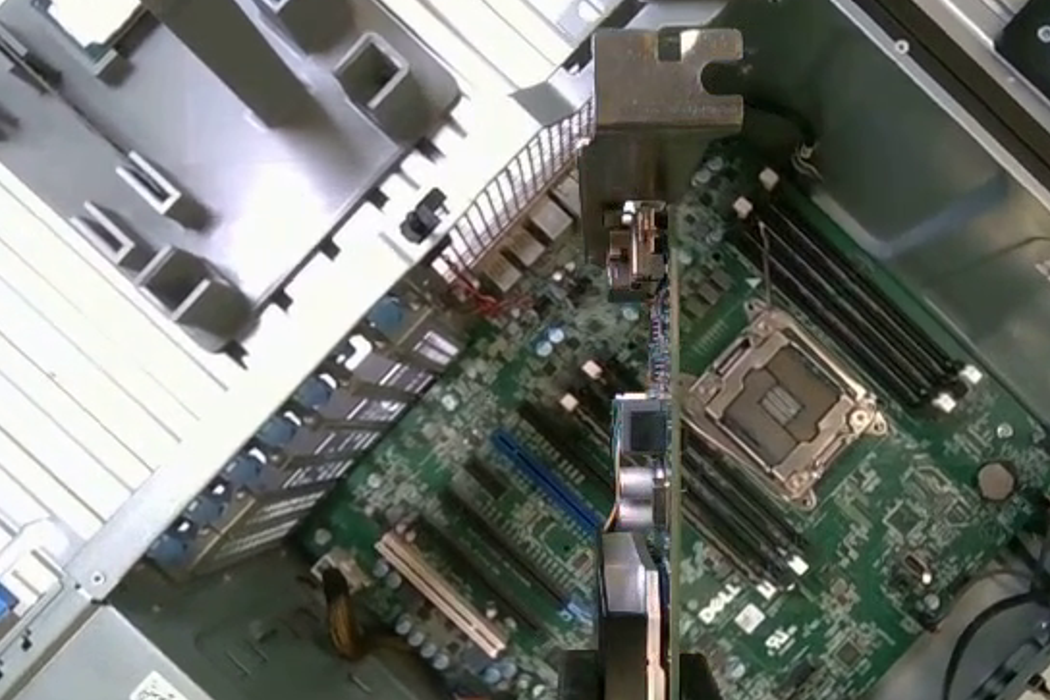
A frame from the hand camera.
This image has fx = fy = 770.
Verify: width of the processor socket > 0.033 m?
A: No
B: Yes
B: Yes
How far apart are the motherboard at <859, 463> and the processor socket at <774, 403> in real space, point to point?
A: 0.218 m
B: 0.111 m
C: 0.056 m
C: 0.056 m
